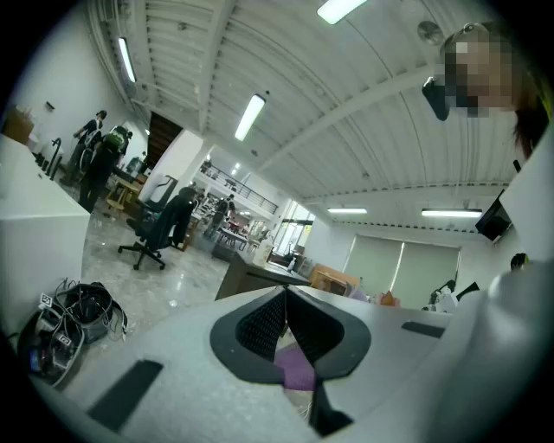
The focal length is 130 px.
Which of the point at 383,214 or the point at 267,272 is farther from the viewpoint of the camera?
the point at 383,214

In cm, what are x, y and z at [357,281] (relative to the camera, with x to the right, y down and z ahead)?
(235.9, 195.5, 365.5)

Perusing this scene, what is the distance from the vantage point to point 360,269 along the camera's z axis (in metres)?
3.969

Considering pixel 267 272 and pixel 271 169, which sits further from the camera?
pixel 271 169

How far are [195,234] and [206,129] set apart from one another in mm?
2828

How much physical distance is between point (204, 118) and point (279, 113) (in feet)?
6.425

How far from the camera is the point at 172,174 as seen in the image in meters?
2.940

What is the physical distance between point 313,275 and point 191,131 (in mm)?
6010

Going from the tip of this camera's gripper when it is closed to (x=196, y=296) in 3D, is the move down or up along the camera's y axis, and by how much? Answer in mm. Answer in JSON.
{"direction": "down", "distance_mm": 859}

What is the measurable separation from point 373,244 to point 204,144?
236.45 inches

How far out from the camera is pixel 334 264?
4.632 meters

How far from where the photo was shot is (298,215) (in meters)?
5.528

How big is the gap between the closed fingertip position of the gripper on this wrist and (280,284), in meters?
1.208

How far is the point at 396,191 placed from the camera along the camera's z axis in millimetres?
2149

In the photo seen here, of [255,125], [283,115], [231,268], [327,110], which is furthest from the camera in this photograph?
[255,125]

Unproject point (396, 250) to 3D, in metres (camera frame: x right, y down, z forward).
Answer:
(3.570, 0.941, 3.313)

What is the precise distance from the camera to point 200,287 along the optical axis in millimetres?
1510

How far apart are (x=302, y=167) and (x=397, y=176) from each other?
205.4cm

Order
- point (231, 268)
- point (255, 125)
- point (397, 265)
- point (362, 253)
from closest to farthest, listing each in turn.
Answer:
point (231, 268), point (255, 125), point (397, 265), point (362, 253)

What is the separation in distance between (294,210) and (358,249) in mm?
2968

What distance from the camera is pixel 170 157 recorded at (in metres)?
2.678

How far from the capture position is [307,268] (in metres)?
5.066

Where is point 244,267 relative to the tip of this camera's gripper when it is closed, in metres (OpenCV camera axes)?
(-0.321, 0.331, 0.899)

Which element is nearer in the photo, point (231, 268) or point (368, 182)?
point (231, 268)

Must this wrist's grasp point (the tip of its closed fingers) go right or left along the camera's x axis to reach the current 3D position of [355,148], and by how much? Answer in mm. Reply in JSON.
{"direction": "right", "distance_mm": 1202}

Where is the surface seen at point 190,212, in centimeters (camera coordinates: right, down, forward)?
(-126.0, -11.2, 155.9)

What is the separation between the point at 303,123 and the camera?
6.123 feet
